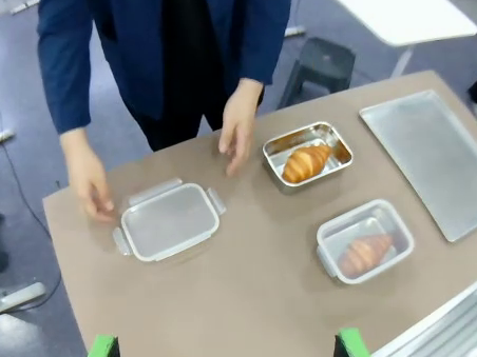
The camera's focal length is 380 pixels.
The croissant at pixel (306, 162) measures 6cm across.
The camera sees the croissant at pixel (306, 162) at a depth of 80cm.
